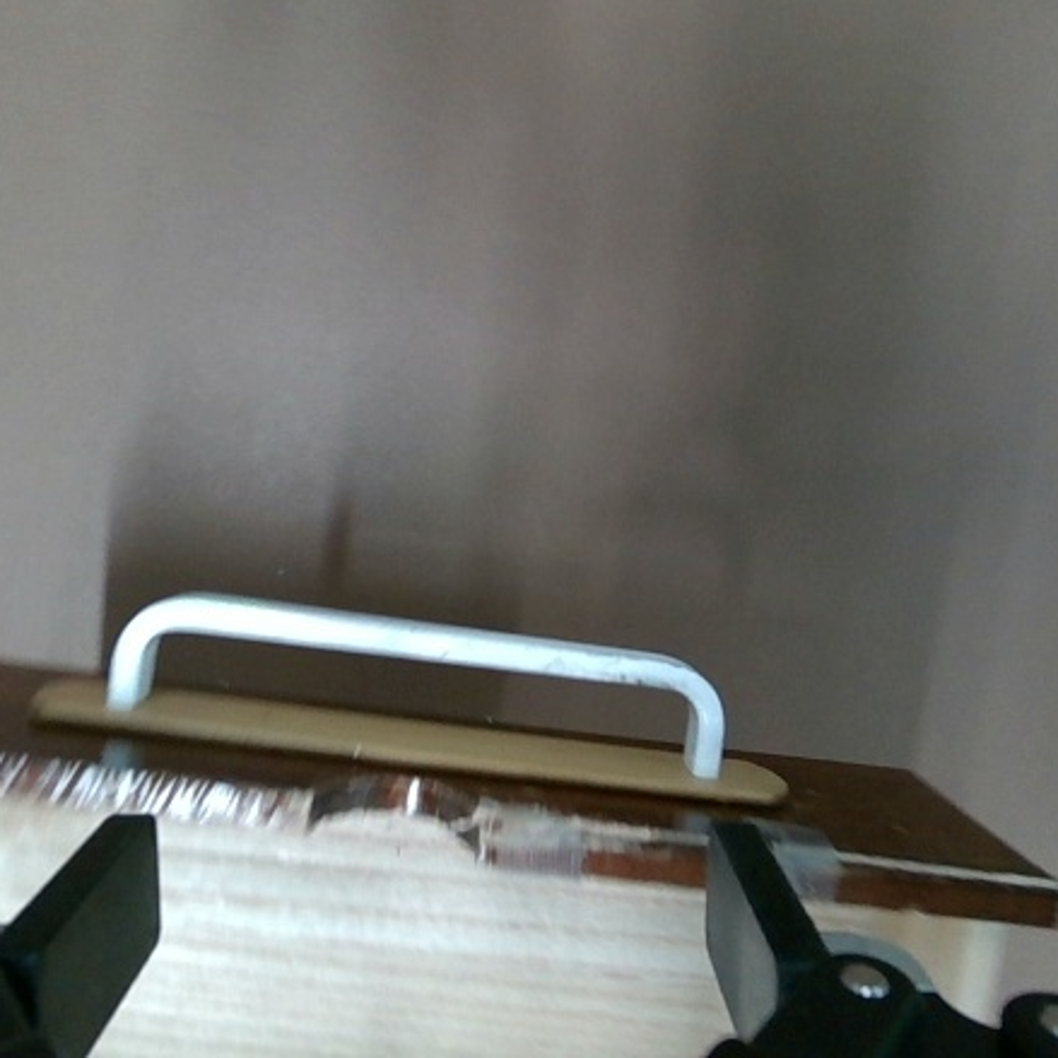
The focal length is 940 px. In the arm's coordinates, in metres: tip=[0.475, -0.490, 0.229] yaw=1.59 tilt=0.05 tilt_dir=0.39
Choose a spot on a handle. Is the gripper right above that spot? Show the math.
Handle: pixel (415, 649)
Spot straight below the gripper: (451, 659)
Gap right in the picture ≈ -0.011 m
Gap up in the picture ≈ 0.003 m
Picture right, in the arm's axes = (cos(yaw), sin(yaw)) = (cos(1.59), sin(1.59)) = (-0.019, 1.000)
Picture up, in the arm's axes = (-sin(yaw), cos(yaw)) = (-1.000, -0.019)
Move = gap right × picture right + gap up × picture up = -0.011 × (-0.019, 1.000) + 0.003 × (-1.000, -0.019) = (-0.003, -0.011) m
Target = tip + move = (0.475, -0.490) + (-0.003, -0.011) = (0.472, -0.501) m
Length of the move = √((-0.003)² + (-0.011)²) = 0.011 m
Lined up (within 0.02 m)? 0.011 < 0.02, so yes
